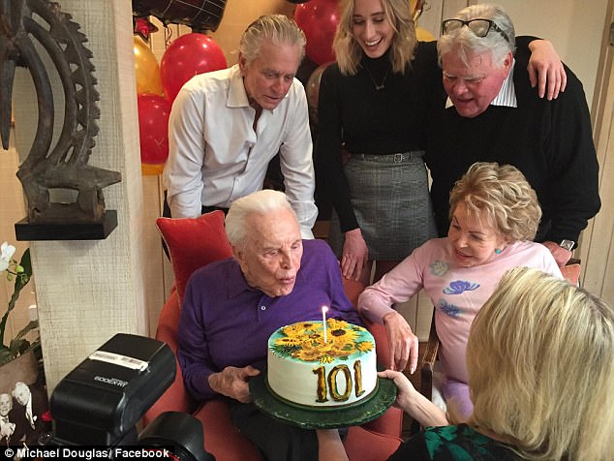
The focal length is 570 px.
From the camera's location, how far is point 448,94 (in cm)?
190

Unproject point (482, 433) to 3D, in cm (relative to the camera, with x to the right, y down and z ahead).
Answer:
(31, 36, 101)

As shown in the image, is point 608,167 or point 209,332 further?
point 608,167

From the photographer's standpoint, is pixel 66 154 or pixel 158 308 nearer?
pixel 66 154

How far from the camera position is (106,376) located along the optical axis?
0.75m

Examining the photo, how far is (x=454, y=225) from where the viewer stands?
5.86 ft

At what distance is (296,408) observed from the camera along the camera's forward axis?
49.4 inches

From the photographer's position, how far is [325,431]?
53.7 inches

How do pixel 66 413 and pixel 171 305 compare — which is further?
pixel 171 305

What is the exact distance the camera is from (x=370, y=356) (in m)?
1.30

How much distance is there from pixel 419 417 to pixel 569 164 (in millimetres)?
1024

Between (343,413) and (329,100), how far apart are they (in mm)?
1285

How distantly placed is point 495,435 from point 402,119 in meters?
1.33

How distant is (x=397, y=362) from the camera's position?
64.6 inches

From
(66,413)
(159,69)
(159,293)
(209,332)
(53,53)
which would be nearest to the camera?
(66,413)

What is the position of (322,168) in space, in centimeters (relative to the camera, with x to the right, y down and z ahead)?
(6, -24, 221)

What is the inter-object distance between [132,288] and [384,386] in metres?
0.69

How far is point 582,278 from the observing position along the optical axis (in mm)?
3463

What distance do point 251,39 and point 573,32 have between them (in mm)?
2213

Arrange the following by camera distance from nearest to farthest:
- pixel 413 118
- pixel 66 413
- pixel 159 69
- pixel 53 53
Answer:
pixel 66 413
pixel 53 53
pixel 413 118
pixel 159 69

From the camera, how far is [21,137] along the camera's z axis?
1.33 m

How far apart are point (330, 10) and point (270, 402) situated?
1.75 metres

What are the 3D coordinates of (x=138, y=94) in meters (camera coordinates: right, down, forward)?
(-0.74, -0.60, 2.50)
